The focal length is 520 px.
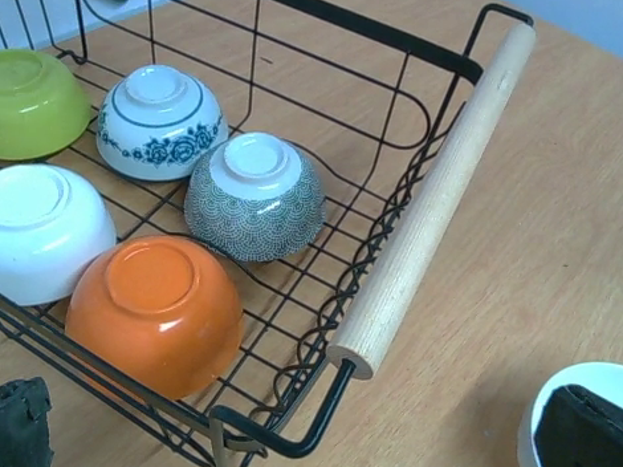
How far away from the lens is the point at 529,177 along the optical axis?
52.6cm

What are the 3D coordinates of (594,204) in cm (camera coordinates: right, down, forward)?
(27.4, -2.8, 51.2)

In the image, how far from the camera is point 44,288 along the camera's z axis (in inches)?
13.57

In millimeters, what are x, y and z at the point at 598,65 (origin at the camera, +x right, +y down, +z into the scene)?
(368, -216, 674)

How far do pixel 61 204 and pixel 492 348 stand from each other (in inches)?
13.04

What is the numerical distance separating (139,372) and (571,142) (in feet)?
1.64

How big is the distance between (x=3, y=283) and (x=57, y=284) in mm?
33

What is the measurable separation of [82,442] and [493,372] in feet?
0.95

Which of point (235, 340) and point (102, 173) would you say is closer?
point (235, 340)

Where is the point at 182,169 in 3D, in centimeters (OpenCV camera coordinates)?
(-11.1, -5.5, 43.8)

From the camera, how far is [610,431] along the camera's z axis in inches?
2.95

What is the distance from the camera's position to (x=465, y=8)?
29.14 inches

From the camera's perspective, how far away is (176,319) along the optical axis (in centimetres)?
30.4

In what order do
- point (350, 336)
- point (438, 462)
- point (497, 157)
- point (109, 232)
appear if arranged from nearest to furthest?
point (350, 336) → point (438, 462) → point (109, 232) → point (497, 157)

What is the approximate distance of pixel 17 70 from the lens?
0.43 meters

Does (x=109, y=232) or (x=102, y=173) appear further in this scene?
(x=102, y=173)

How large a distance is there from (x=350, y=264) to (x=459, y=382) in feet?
0.39

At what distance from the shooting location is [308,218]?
40.1 centimetres

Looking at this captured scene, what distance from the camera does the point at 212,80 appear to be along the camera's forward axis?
561mm

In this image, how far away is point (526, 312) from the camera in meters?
0.43

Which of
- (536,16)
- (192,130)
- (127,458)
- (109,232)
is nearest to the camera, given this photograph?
(127,458)

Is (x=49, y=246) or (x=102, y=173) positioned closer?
(x=49, y=246)

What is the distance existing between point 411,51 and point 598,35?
499 mm
